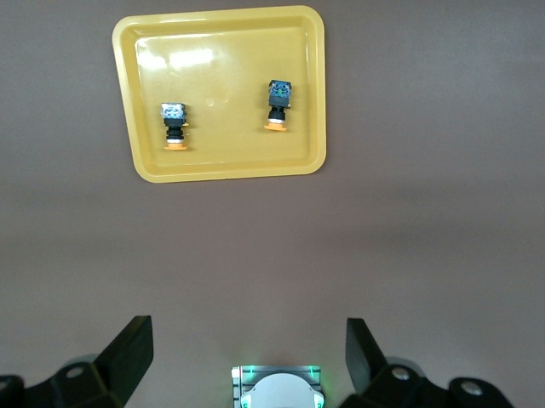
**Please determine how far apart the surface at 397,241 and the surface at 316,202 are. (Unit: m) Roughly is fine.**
0.18 metres

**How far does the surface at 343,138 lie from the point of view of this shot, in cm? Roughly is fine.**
58 centimetres

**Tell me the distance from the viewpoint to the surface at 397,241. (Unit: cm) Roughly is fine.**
64 centimetres

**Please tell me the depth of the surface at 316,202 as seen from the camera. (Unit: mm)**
617 millimetres

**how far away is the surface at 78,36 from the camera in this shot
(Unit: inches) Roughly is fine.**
21 inches

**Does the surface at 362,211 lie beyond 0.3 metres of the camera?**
Yes

